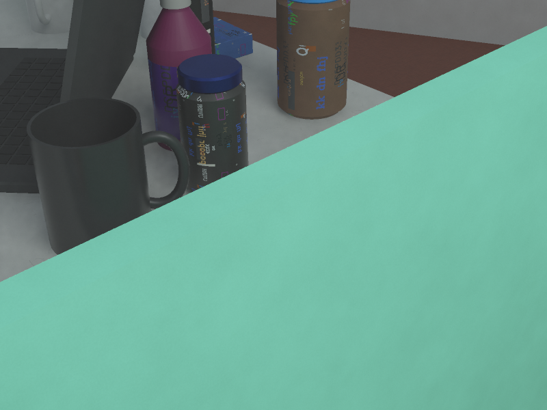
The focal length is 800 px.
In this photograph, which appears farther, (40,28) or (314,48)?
(40,28)

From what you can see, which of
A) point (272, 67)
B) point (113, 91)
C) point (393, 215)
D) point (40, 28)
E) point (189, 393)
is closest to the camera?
point (189, 393)

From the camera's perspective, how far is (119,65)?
3.062 feet

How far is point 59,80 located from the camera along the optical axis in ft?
3.130

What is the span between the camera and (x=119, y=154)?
2.063 ft

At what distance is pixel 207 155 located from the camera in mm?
724

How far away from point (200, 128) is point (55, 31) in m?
0.502

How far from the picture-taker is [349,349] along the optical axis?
0.377 m

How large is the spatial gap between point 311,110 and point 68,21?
0.435 m

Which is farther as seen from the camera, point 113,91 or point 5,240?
point 113,91

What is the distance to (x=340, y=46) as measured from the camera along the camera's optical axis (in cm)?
84.7

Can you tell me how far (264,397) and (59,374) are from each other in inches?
4.46

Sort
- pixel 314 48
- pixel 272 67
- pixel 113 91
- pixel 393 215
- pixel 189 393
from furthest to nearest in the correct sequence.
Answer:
pixel 272 67, pixel 113 91, pixel 314 48, pixel 393 215, pixel 189 393

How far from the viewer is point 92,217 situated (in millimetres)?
646

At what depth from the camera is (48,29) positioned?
1.113 m

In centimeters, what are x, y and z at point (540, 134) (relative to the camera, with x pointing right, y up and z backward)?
(14.2, 3.7, -42.6)

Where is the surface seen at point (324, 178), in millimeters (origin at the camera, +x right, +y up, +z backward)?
(20, 10, -309)

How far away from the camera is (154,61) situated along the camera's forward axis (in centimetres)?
78.4

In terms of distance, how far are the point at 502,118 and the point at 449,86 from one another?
4.3cm

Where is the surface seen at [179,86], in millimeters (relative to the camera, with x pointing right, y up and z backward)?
(-84, 106, -714)

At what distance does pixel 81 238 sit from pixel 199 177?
133 mm

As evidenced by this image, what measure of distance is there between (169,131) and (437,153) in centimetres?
49.6

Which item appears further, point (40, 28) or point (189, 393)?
point (40, 28)
